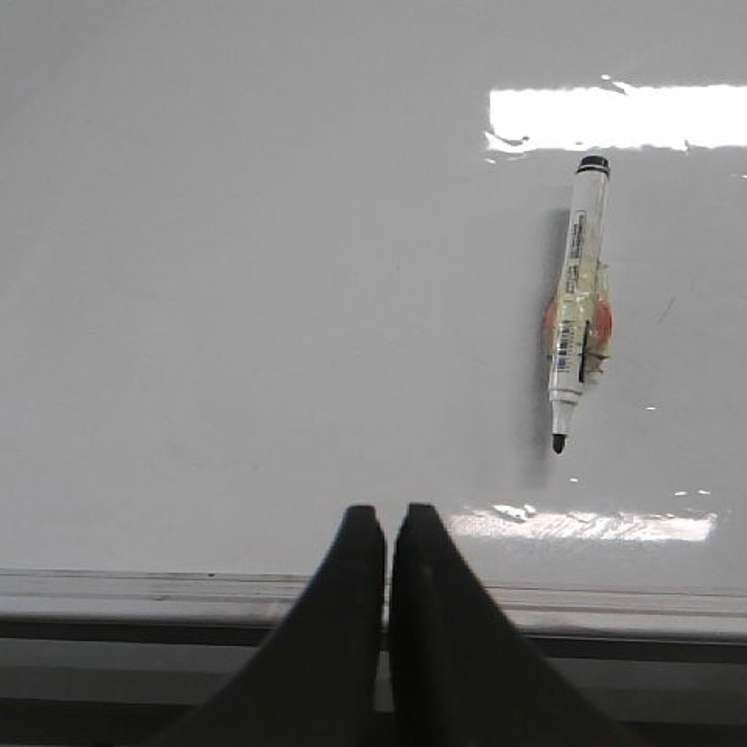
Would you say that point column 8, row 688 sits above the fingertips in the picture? No
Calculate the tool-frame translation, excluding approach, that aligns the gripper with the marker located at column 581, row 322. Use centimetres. 8.7cm to the right / 3.8cm down
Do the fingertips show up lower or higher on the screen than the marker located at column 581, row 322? Lower
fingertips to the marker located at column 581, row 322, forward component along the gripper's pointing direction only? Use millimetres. Approximately 219mm
